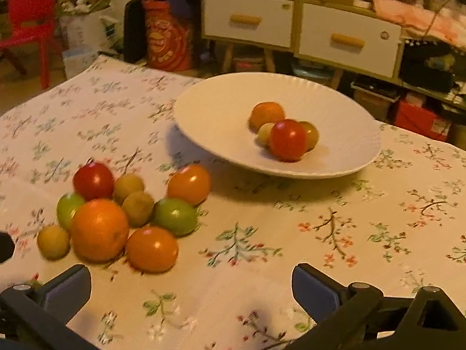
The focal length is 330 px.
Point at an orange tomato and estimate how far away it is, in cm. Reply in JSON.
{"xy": [190, 185], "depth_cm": 25.2}
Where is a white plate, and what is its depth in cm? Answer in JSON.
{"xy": [211, 111], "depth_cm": 33.7}
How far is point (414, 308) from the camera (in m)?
0.066
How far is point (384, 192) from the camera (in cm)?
26.6
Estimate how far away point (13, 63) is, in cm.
151.8
